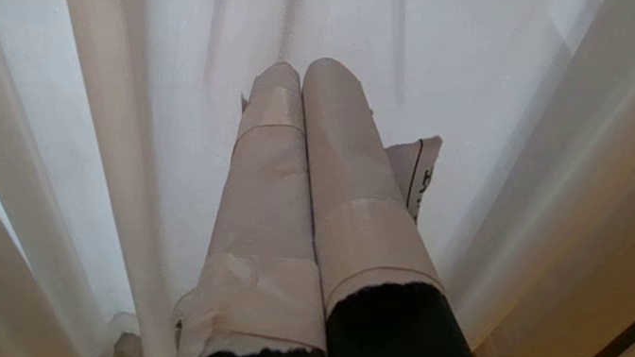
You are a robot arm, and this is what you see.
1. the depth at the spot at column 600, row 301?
roughly 89.0 cm
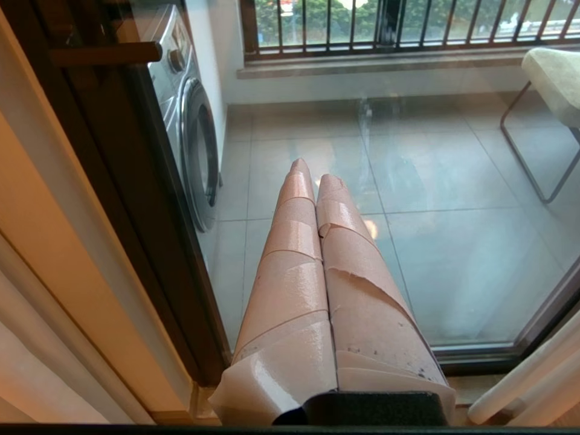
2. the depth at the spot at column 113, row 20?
roughly 54.0 cm
